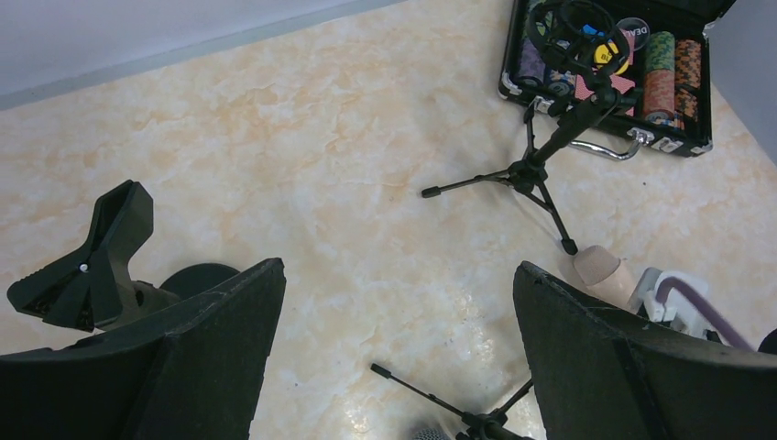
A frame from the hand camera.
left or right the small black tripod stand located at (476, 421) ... right
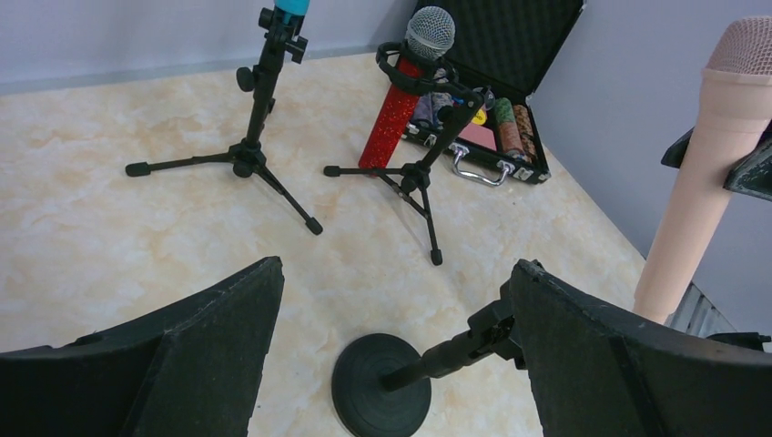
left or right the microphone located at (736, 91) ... right
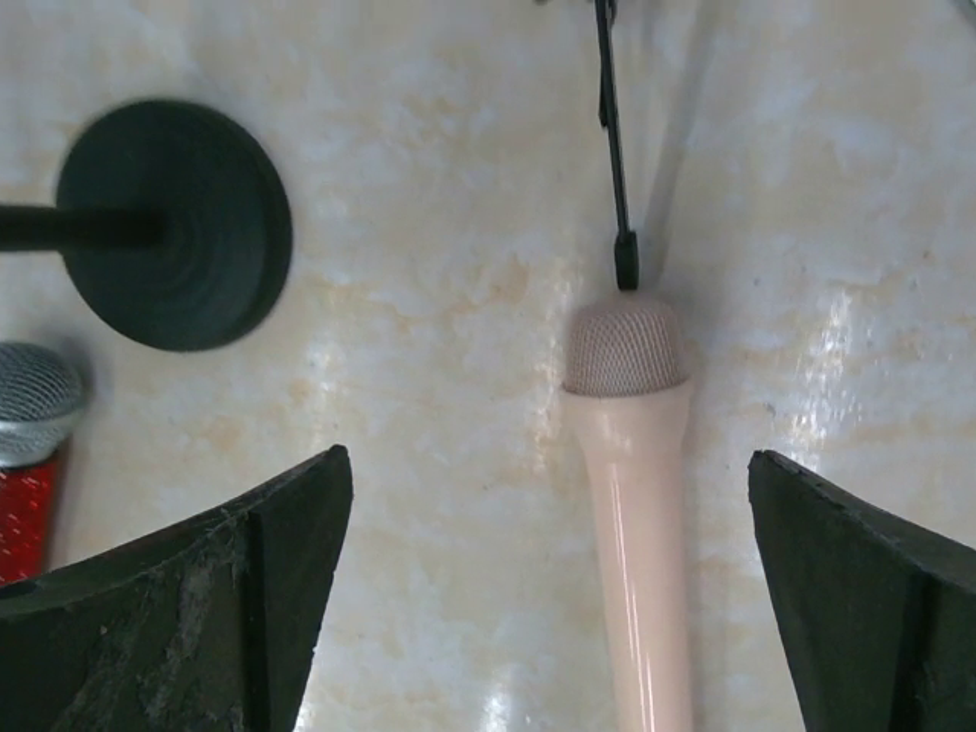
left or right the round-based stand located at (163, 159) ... left
